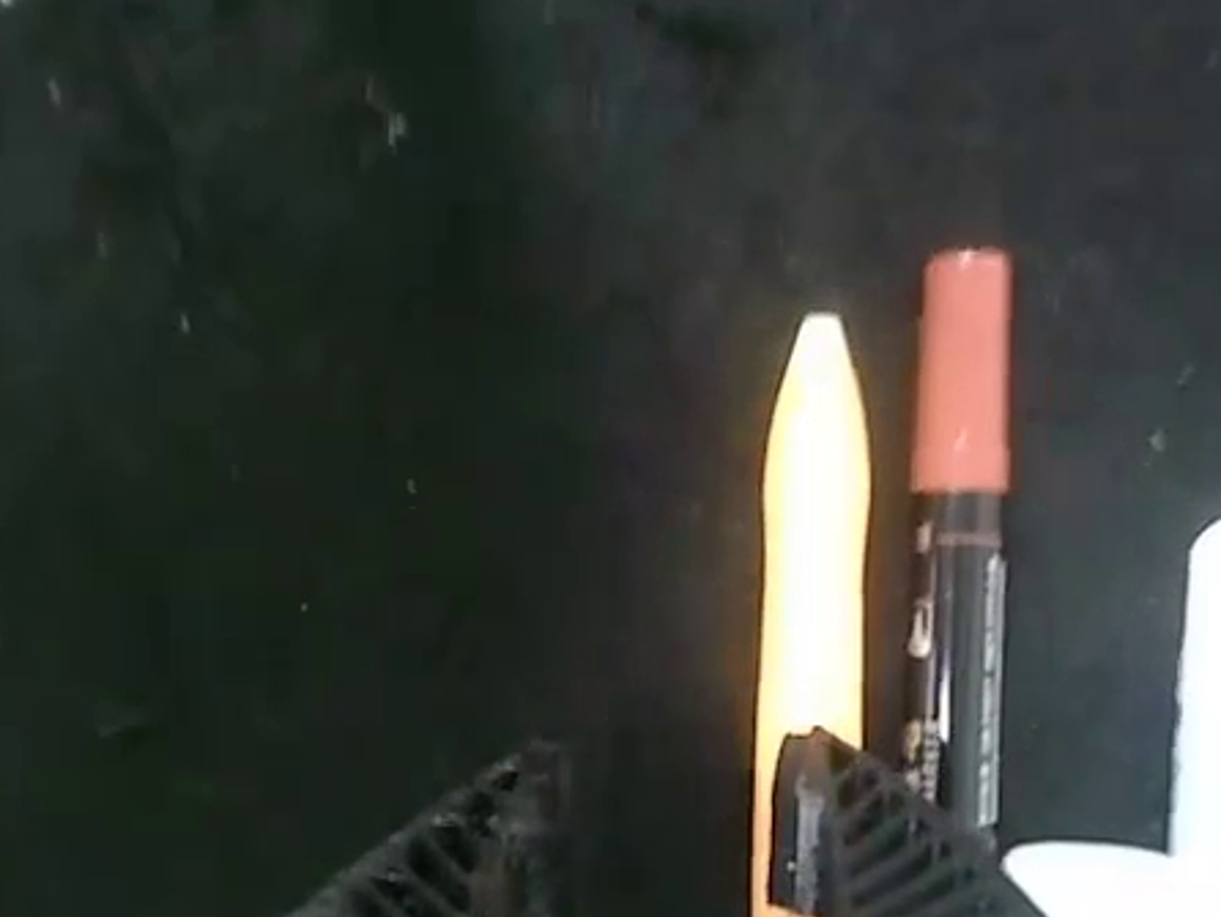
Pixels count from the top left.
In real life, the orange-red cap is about 2.6 centimetres long.
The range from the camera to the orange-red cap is 13.5 centimetres.
